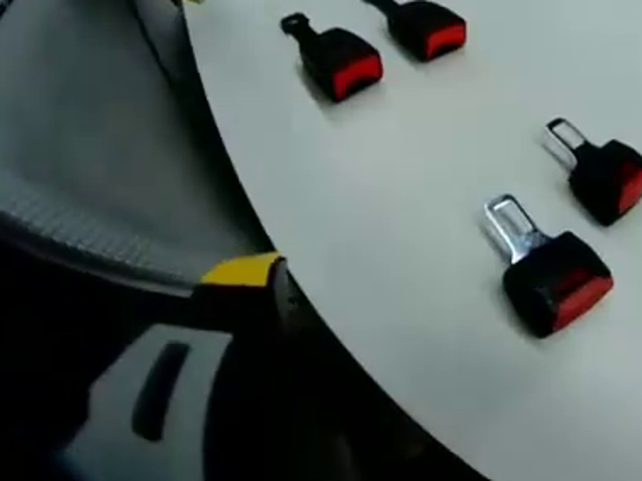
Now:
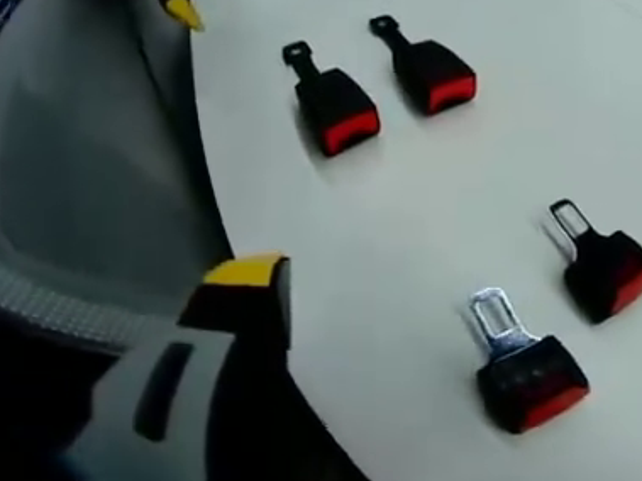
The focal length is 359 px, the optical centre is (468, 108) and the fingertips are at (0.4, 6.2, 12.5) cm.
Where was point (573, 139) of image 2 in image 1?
[560, 73]
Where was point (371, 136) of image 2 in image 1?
[374, 82]
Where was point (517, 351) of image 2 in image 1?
[536, 249]
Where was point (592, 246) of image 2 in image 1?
[589, 156]
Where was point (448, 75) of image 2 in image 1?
[440, 24]
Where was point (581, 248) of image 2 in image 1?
[580, 158]
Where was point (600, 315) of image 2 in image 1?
[609, 219]
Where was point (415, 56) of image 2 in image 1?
[407, 14]
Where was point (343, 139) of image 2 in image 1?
[349, 84]
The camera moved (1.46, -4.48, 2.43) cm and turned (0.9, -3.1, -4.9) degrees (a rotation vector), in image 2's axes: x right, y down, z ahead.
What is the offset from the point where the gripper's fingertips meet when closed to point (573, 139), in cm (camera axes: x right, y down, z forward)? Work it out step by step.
In image 1: (560, 73)
Lens distortion: small
Without the rotation = (560, 73) rotated by (-0.9, 3.1, 4.9) degrees = (583, 87)
Shift in y = 87 - 139 = -52 px
Pixels from centre = 87 - 108 = -21 px
Depth = (focal length * move down - pixels from centre * move ahead) / shift = (359 * (-4.48) - (-21) * 2.43) / (-52) = (-1608.32 - (-51.03)) / (-52) = -1557.29 / (-52) = 29.9 cm
Right of the camera: about 9.0 cm
Down from the camera: about 2.7 cm
Offset = (right, down, depth) - fingertips = (9.0, 2.7, 29.9) - (0.4, 6.2, 12.5) = (8.6, -3.5, 17.4) cm
Between the fingers? no
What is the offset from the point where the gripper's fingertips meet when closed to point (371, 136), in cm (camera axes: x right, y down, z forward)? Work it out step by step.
In image 1: (374, 82)
Lens distortion: small
Without the rotation = (374, 82) rotated by (-0.9, 3.1, 4.9) degrees = (397, 81)
Shift in y = 81 - 136 = -55 px
Pixels from centre = 81 - 108 = -27 px
Depth = (focal length * move down - pixels from centre * move ahead) / shift = (359 * (-4.48) - (-27) * 2.43) / (-55) = (-1608.32 - (-65.61)) / (-55) = -1542.71 / (-55) = 28.0 cm
Right of the camera: about -7.7 cm
Down from the camera: about 2.3 cm
Offset = (right, down, depth) - fingertips = (-7.7, 2.3, 28.0) - (0.4, 6.2, 12.5) = (-8.1, -3.9, 15.5) cm
Between the fingers? no
